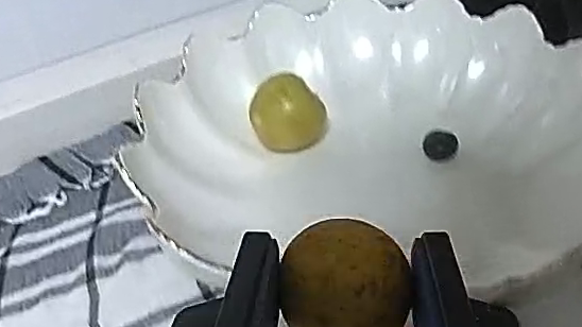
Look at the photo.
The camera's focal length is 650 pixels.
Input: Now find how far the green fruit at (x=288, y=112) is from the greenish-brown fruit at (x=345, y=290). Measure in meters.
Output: roughly 0.290 metres
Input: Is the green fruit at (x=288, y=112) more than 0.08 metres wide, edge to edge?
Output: no
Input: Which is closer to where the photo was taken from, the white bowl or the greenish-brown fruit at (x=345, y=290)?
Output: the greenish-brown fruit
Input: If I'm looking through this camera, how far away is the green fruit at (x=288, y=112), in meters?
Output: roughly 0.398 metres
